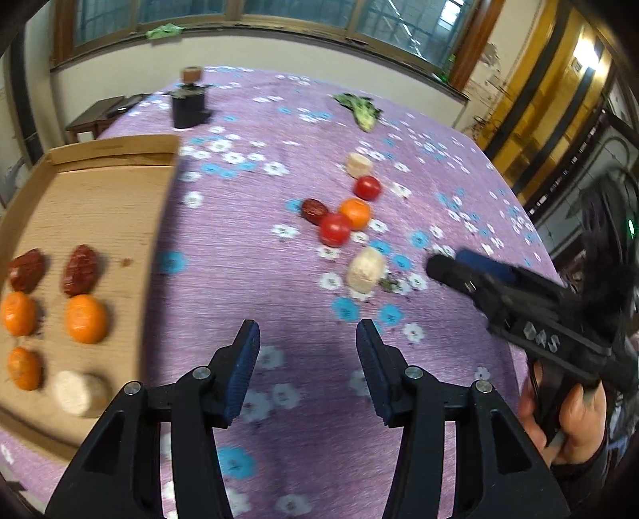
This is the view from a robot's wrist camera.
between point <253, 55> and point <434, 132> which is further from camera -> Point <253, 55>.
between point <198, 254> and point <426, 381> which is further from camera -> Point <198, 254>.
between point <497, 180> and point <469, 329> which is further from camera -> Point <497, 180>.
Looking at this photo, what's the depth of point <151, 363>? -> 133mm.
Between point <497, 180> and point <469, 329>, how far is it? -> 526mm.
